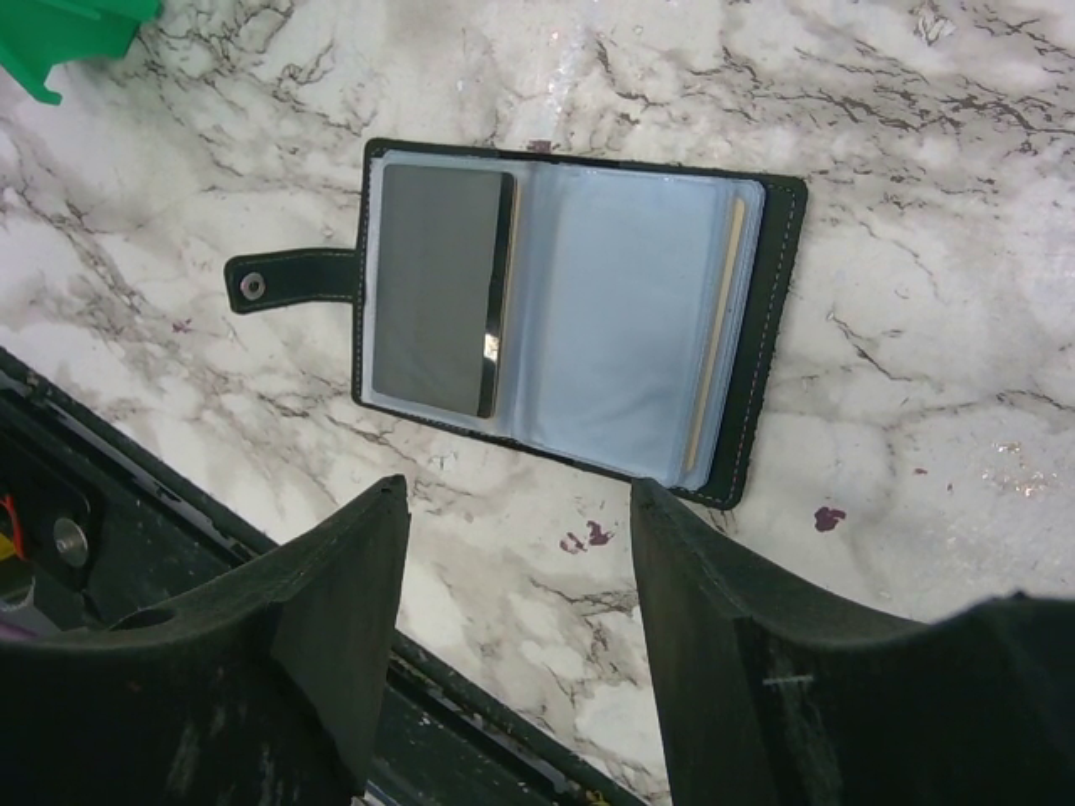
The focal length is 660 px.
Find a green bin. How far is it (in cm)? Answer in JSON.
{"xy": [42, 32], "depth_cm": 26.7}
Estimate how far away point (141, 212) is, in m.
0.308
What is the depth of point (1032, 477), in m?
0.182
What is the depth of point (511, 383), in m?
0.234
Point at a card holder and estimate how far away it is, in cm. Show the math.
Position in the image: (568, 309)
Endpoints: (471, 435), (534, 154)
Size in the image = sqrt((534 - 471)^2 + (435 - 154)^2) = 288 px
Real size: about 10.0 cm
Depth = focal length * real size / size in the image = 660 * 10.0 / 288 = 22.9 cm
